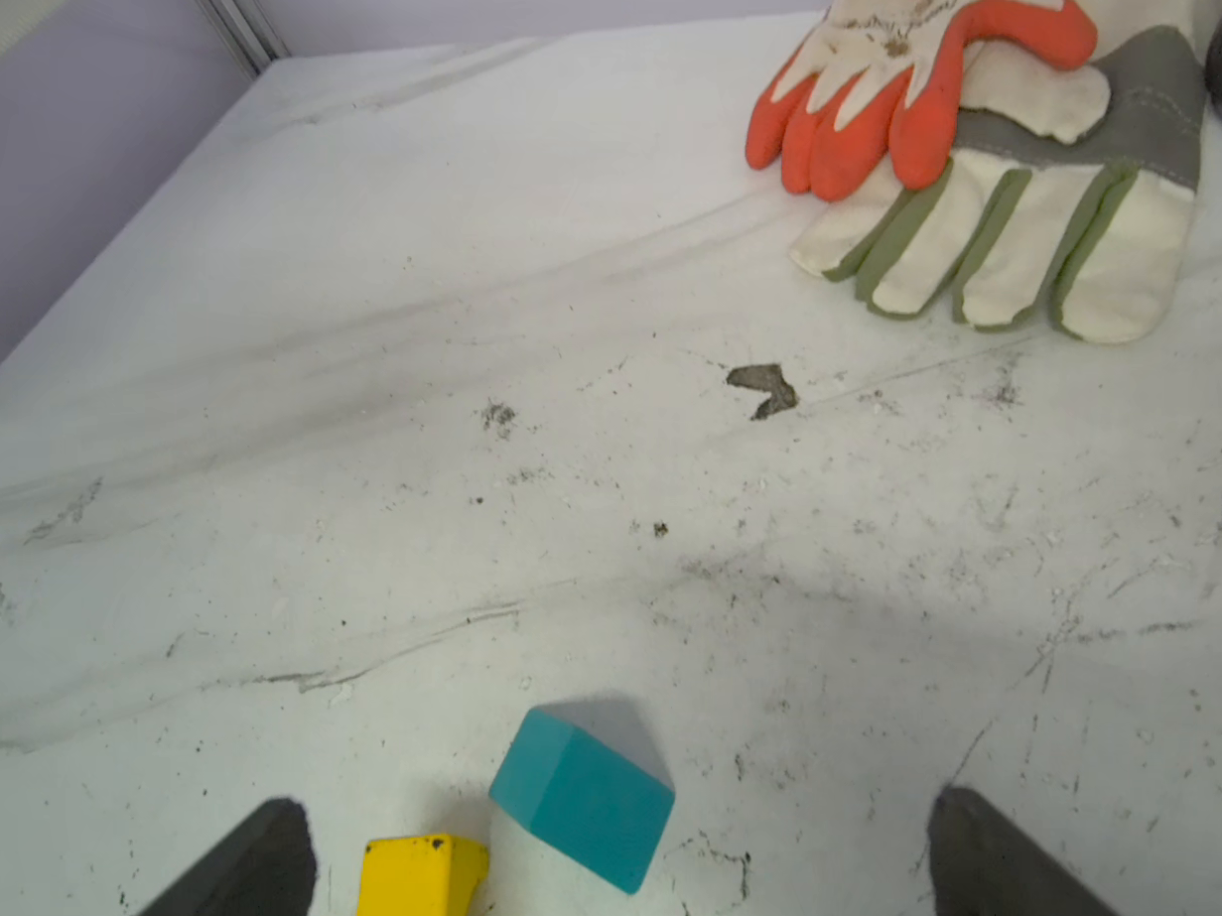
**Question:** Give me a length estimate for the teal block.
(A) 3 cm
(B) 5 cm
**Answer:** B

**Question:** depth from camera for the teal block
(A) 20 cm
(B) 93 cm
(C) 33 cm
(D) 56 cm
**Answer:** A

